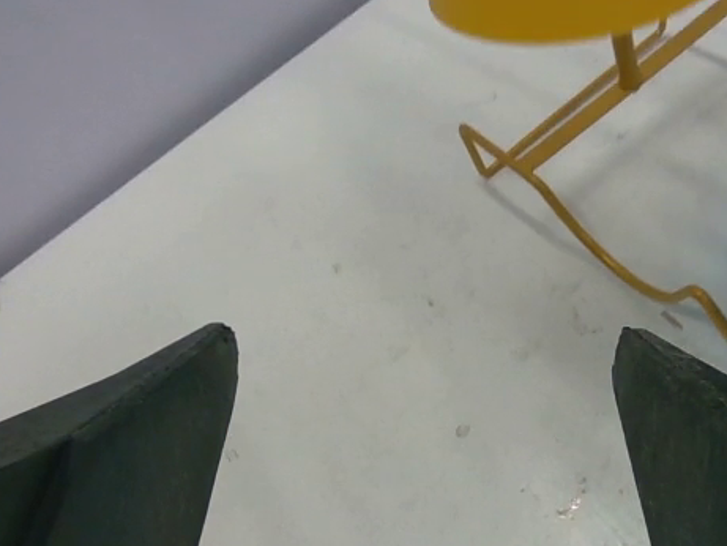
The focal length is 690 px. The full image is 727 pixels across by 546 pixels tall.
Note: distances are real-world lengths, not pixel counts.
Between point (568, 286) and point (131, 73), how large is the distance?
37.8cm

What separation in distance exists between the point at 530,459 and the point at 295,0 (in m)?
0.43

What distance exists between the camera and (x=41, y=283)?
21.07 inches

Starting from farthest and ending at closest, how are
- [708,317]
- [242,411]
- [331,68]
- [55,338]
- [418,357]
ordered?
[331,68], [55,338], [242,411], [418,357], [708,317]

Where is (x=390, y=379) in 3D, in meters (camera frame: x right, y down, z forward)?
(0.015, 0.054, 0.354)

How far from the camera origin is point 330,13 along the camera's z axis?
1.923ft

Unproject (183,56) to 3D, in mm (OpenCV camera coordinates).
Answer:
(-139, -170, 550)

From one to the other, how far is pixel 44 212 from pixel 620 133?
0.44 meters

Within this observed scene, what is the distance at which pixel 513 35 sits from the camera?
6.53 inches

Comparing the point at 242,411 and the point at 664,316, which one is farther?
the point at 242,411

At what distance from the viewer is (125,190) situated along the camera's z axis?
1.840 feet

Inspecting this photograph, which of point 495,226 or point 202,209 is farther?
point 202,209

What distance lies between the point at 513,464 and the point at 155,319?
0.26m

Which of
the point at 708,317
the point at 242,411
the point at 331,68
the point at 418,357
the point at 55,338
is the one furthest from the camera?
the point at 331,68

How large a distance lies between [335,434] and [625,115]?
244mm

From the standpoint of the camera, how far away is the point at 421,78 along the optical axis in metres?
0.49

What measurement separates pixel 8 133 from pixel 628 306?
450 millimetres

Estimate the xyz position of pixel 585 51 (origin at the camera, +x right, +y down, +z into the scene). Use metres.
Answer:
(0.146, -0.145, 0.432)

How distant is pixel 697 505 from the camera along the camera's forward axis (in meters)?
0.10

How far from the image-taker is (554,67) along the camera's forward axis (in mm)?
435

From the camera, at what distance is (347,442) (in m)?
0.34

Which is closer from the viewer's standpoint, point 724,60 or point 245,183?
point 724,60

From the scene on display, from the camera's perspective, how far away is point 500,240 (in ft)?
1.23
